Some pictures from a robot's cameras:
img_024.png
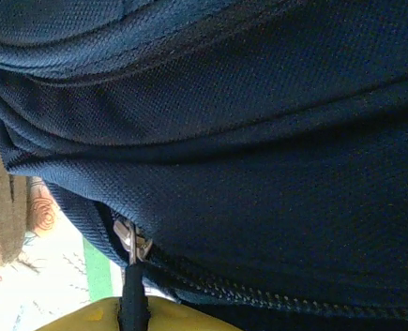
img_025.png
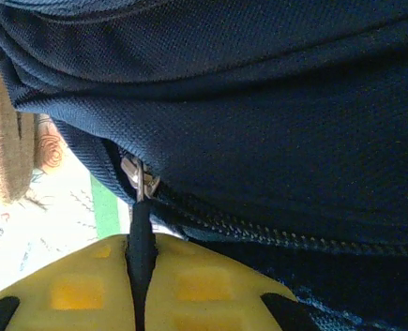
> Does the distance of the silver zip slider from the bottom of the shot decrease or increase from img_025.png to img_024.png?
Decrease
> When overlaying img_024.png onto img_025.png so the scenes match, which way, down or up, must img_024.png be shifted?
Up
